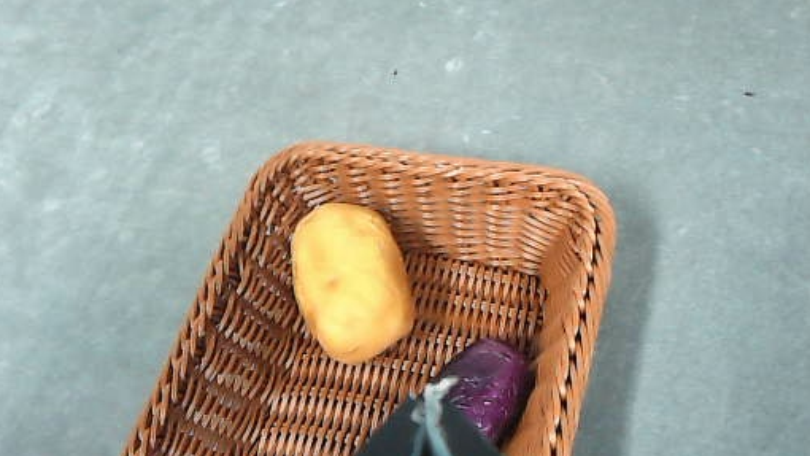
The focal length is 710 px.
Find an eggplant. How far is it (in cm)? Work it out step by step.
Location: (488, 385)
Edges: (462, 353), (520, 411)
Apparent size = √((520 - 462)² + (411 - 353)²) = 82 px
Real size ≈ 3.8 cm
Distance = focal length × real size / apparent size = 710 × 3.8 / 82 = 32.9 cm
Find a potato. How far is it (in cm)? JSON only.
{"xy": [353, 280], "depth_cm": 33.9}
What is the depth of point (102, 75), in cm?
53.2
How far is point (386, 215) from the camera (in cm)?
39.6
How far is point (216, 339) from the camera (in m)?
0.356
